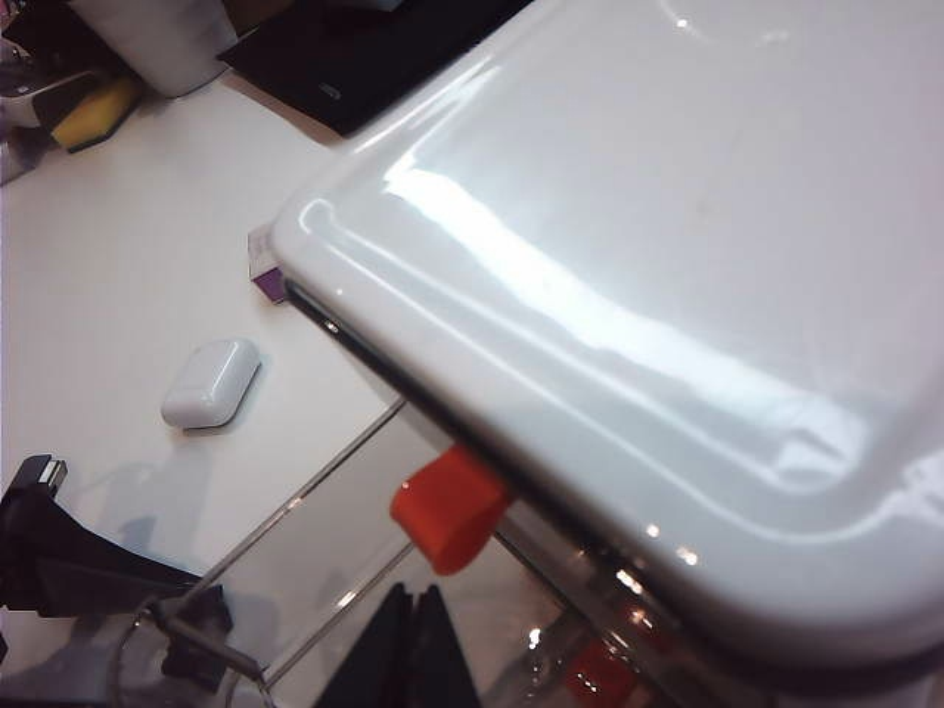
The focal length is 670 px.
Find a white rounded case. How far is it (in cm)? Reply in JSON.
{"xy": [213, 384], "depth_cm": 35.9}
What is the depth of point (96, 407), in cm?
42.6
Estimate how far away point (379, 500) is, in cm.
29.1
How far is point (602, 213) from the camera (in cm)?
10.1
